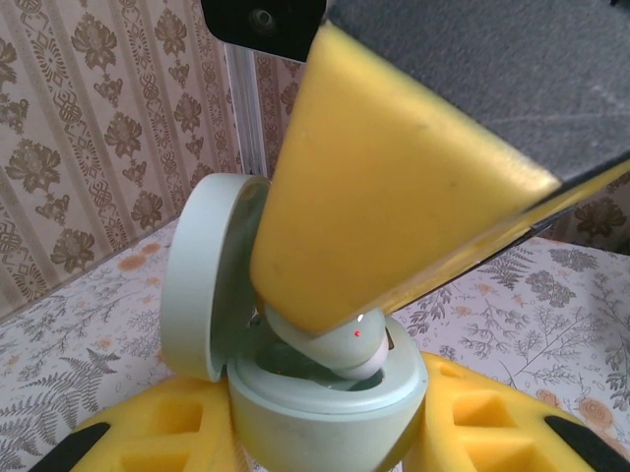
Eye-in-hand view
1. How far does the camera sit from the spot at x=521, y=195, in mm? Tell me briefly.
Its depth is about 41 mm.
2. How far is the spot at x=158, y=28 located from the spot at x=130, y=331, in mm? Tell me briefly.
About 487 mm, straight-line.
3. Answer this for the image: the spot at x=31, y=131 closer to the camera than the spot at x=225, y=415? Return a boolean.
false
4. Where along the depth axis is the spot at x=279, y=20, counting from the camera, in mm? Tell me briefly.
It's roughly 120 mm from the lens.
